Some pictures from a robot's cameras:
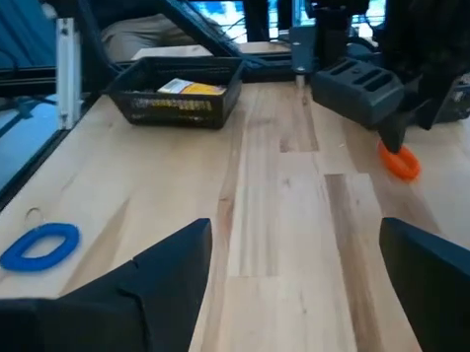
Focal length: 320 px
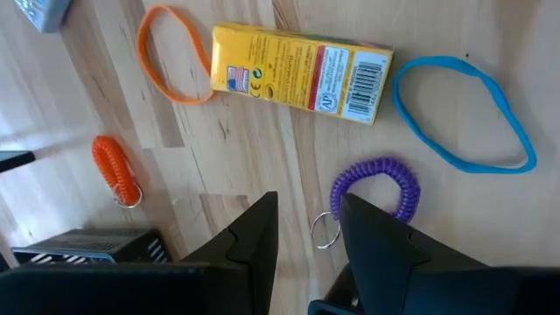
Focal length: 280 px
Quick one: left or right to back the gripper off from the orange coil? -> right
